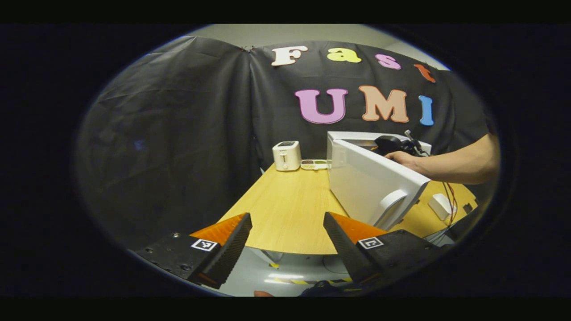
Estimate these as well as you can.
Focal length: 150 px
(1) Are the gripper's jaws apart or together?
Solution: Apart, so it's open.
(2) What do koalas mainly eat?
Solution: Koalas mainly eat eucalyptus leaves.
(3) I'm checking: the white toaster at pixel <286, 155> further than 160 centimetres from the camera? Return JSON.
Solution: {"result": false}
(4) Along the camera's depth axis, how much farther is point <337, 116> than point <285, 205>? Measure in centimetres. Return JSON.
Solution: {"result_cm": 29.4}
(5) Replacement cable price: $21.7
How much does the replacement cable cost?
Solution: $21.7
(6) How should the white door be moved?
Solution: Swing it gently by its handle.
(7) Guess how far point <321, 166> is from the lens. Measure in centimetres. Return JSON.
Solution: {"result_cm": 79.0}
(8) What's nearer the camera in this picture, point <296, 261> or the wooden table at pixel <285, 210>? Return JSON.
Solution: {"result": "wooden table at pixel <285, 210>"}
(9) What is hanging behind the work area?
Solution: A black cloth with colourful letters on it hangs behind the work area.
